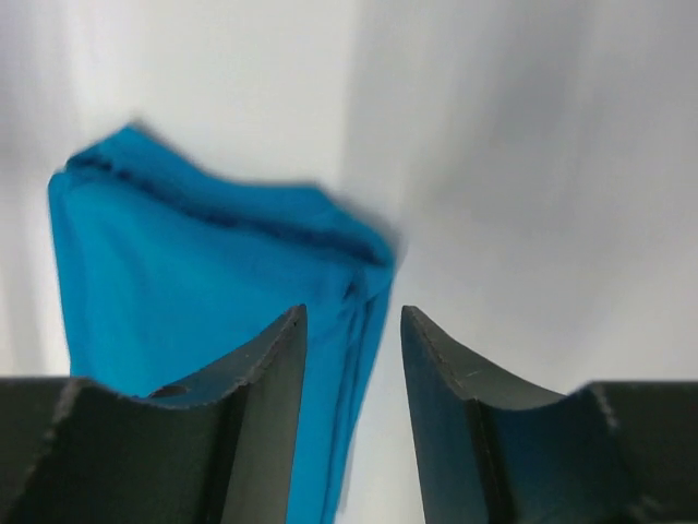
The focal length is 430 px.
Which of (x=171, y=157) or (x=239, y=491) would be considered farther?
(x=171, y=157)

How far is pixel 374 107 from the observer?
0.681 ft

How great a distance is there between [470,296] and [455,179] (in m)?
0.058

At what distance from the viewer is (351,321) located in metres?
0.216

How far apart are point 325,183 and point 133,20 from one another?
169mm

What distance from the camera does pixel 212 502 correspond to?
0.062 m

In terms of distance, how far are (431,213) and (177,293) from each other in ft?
0.526

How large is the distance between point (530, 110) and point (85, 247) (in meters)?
0.273

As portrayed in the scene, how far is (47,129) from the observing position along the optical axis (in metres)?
0.331

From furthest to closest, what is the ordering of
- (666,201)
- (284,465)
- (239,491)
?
(666,201), (284,465), (239,491)

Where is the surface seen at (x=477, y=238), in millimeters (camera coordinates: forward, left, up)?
(201, -59, 12)

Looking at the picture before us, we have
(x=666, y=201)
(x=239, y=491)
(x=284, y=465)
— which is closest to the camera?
(x=239, y=491)

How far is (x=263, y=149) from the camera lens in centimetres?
24.2

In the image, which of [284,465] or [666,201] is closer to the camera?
[284,465]

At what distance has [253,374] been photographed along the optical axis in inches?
3.17

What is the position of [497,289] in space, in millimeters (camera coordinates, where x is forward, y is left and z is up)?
(204, -70, -12)

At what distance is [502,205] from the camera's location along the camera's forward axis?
193 mm

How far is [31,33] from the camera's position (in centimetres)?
30.6

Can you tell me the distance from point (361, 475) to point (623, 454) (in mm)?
265

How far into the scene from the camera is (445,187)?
20.2 centimetres

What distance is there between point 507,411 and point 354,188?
0.589 feet

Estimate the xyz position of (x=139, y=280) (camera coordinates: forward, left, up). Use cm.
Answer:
(26.9, 13.6, -1.0)
